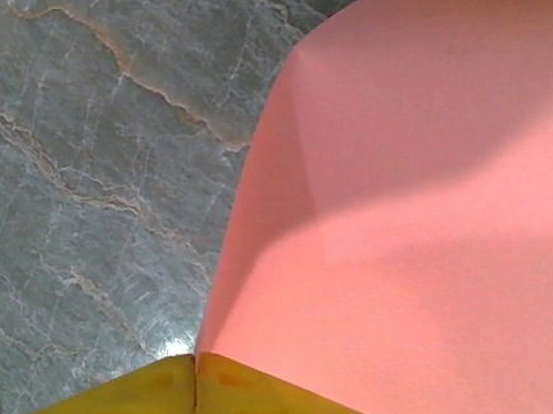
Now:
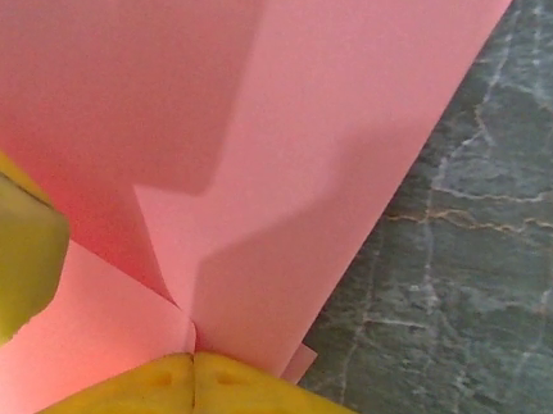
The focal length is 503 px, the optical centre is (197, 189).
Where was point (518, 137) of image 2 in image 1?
out of view
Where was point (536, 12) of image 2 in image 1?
out of view
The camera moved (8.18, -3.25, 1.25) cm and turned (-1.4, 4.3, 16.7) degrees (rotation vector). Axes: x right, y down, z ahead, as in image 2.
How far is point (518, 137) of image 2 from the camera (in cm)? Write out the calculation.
Match in image 1: out of view, so can't triangulate
Depth ~ 7.4 cm
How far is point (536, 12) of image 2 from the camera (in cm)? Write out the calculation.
Match in image 1: out of view, so can't triangulate
Depth ~ 7.2 cm
